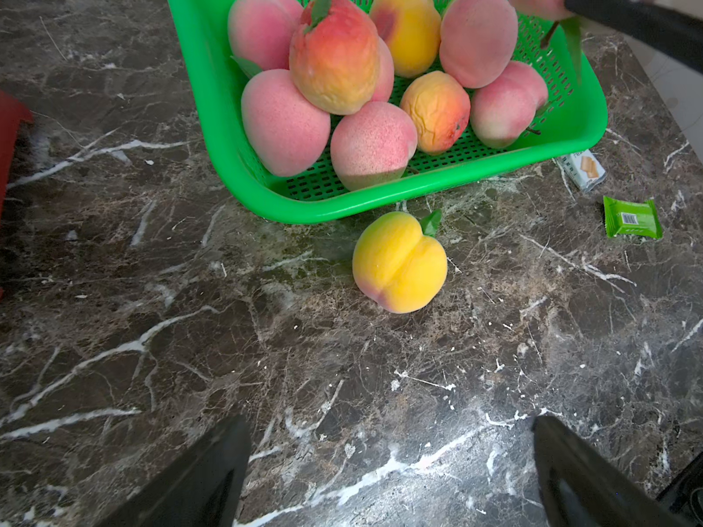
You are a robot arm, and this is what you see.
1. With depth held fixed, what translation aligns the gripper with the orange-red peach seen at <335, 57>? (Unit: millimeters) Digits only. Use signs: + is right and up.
[-35, 113]
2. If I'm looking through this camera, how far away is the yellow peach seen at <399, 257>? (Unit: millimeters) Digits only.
233
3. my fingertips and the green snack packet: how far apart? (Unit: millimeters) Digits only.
444
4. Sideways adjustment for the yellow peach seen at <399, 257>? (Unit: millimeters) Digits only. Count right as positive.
8
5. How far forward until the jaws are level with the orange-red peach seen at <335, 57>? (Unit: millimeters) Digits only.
170
